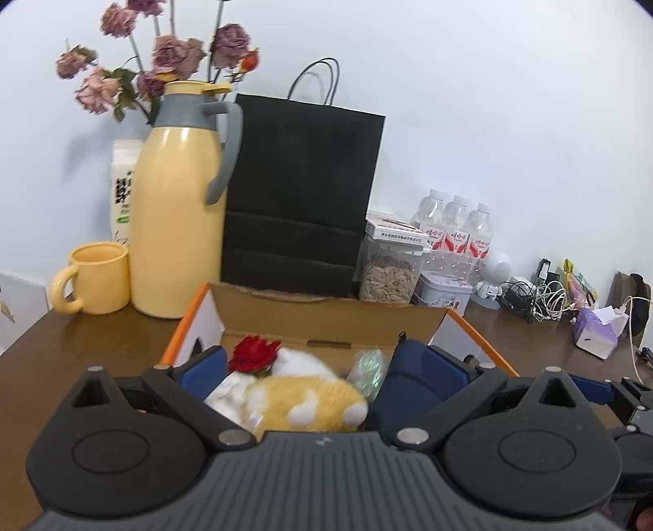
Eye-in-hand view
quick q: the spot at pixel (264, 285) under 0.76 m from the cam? Yes.
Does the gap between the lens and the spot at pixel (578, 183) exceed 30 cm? Yes.
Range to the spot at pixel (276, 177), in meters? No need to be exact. 0.47
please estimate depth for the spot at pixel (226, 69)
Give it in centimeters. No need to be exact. 35
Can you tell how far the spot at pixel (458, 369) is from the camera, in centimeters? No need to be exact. 10
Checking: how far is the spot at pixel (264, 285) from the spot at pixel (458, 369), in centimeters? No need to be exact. 44
